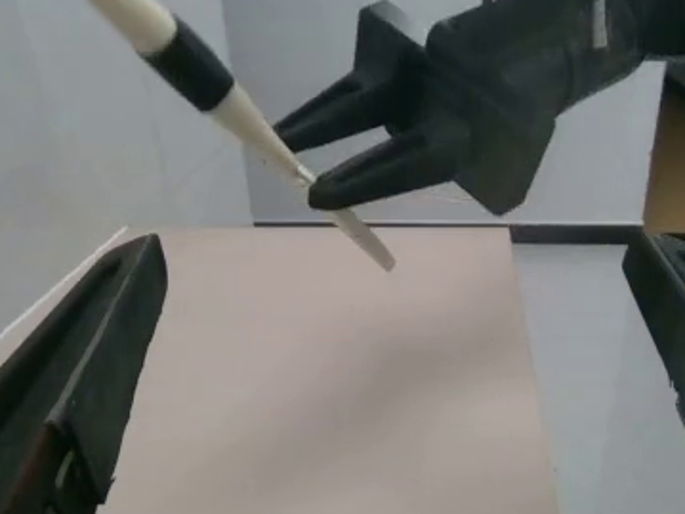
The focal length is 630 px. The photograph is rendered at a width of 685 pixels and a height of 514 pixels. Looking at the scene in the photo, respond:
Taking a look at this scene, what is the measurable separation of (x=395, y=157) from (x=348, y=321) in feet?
1.431

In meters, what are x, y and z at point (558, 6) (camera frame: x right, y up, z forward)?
(0.099, 0.114, 0.286)

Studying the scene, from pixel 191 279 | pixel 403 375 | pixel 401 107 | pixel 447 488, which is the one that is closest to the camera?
pixel 401 107

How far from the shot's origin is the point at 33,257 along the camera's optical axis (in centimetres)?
75.7

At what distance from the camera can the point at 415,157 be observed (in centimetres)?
27.5

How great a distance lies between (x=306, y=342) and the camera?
0.655m

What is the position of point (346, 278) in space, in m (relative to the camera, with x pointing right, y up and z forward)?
(0.005, -0.028, 0.780)

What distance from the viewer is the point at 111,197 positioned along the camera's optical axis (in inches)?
37.00

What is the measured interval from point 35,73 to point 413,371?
22.59 inches

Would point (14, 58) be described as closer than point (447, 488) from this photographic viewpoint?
No

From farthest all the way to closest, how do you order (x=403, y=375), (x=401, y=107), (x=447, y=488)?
(x=403, y=375)
(x=447, y=488)
(x=401, y=107)

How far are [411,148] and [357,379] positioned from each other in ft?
1.168

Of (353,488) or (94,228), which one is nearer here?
(353,488)

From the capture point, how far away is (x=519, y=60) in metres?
0.290

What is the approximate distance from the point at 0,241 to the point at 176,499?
0.410m

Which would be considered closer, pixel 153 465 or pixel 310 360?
pixel 153 465

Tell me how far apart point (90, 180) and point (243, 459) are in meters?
0.549

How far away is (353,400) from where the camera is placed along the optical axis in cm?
56.3

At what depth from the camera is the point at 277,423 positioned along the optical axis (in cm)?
53.2

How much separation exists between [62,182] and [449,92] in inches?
26.17

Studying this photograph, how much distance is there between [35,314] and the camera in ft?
2.402

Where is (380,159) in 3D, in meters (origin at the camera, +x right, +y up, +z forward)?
(0.017, 0.042, 0.272)

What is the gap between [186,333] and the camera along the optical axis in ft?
2.212
